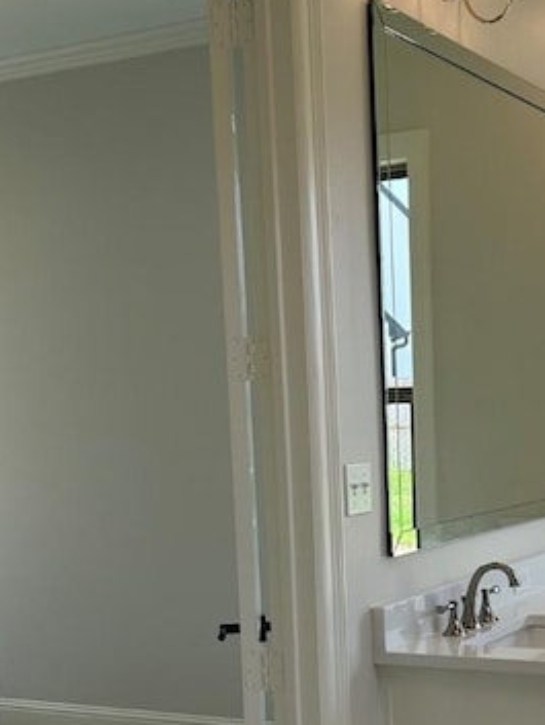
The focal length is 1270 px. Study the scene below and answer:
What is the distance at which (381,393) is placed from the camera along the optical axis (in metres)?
2.65

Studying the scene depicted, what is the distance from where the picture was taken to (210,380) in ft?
16.6

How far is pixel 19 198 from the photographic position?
18.2ft

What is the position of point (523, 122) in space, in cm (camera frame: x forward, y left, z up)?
(334, -65, 62)

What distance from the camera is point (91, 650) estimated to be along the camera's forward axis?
539cm

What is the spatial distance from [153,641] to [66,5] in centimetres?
246

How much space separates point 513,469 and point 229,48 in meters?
1.29

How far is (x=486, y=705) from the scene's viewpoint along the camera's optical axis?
8.17ft

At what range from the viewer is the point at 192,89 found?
16.8 ft

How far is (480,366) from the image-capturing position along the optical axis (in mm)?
3101

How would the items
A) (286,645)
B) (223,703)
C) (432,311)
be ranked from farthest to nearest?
(223,703), (432,311), (286,645)

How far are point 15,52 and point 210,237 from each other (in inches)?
45.0

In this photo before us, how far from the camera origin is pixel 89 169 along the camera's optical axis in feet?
17.7

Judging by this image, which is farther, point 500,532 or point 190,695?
point 190,695

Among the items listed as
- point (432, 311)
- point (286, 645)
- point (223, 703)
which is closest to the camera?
point (286, 645)

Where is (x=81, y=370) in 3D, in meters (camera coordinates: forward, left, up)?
(5.39, 0.78, -0.04)

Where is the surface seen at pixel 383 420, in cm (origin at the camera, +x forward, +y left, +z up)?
(264, -23, -12)

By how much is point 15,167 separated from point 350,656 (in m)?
3.58

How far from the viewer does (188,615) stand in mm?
5123

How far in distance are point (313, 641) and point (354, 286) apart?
2.37ft

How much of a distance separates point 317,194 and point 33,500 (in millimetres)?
3353

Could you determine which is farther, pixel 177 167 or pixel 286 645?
pixel 177 167

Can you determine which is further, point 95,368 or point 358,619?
point 95,368
